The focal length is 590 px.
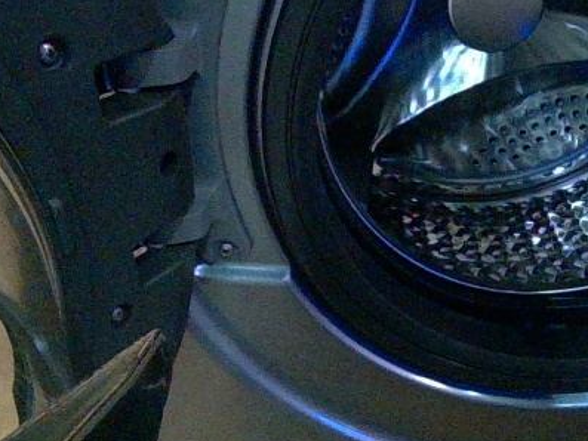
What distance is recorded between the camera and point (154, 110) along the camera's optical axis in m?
0.265

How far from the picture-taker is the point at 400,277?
0.402 m

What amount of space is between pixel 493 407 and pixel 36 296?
294 mm

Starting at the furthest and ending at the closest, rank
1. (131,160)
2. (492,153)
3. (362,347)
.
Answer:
(492,153) → (362,347) → (131,160)

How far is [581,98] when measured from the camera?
69.9 cm

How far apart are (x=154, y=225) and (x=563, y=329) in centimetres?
31.2

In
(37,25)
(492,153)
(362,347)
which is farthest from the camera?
(492,153)

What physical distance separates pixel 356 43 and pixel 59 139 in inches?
22.40

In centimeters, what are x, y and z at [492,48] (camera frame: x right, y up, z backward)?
(25.1, 21.9, -73.5)

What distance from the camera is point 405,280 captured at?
15.85 inches

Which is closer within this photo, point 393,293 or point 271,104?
point 271,104

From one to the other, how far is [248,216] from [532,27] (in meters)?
0.553

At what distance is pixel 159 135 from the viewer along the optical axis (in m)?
0.271

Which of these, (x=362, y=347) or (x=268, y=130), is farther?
(x=362, y=347)

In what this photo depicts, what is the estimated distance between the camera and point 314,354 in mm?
380

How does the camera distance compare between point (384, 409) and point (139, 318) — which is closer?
point (139, 318)

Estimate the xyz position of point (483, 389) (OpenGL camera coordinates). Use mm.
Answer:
(127, -113, -381)

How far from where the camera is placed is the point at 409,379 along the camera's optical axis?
380mm

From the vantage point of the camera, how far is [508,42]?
0.730 metres

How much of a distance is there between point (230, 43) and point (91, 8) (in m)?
0.076

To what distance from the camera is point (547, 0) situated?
701 millimetres

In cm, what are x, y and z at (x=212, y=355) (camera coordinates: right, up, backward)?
(-5.1, -8.7, -38.1)

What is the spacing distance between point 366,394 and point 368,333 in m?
0.048
